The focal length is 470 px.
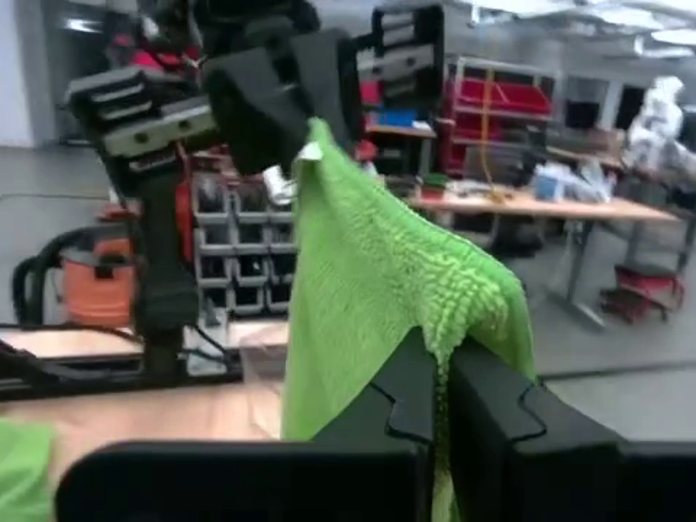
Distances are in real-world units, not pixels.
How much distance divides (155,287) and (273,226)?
5.726 feet

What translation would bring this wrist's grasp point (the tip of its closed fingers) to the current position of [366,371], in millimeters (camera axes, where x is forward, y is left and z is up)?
(27, 14, -12)

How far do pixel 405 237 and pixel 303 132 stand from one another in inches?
3.78

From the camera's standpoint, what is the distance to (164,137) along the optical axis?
0.804ft

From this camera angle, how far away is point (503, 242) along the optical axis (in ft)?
9.891

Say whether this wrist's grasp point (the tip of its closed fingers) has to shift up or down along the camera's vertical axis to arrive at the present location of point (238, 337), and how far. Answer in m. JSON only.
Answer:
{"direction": "down", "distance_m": 0.106}

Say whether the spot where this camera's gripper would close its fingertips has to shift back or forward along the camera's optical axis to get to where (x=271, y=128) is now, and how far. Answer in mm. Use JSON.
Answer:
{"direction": "forward", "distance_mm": 104}

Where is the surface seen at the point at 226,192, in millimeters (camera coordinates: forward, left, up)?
(2236, 556, 320)

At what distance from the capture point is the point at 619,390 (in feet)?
7.180

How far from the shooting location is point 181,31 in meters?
0.334

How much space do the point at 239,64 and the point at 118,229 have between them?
2.272m

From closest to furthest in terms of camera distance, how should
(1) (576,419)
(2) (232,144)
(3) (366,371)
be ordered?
(1) (576,419) → (3) (366,371) → (2) (232,144)

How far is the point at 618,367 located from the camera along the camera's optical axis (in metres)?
2.370

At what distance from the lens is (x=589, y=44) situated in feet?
15.285

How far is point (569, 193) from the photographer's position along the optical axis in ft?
9.188

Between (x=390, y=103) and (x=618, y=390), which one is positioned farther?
(x=618, y=390)

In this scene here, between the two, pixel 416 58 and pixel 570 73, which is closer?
pixel 416 58

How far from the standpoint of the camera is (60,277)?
2299 millimetres

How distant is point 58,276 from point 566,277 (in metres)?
3.144

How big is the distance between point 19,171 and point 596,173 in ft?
17.411

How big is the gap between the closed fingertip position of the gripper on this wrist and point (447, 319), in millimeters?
15

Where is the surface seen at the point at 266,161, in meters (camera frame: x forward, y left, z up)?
(0.234, 0.039, 0.049)

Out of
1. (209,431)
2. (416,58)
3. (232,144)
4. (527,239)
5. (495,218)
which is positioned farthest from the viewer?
(527,239)

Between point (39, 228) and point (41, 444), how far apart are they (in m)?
3.722

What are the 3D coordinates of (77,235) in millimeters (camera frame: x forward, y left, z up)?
(2291, 1255, 118)

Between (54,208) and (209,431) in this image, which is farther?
(54,208)

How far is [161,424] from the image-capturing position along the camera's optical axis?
600 mm
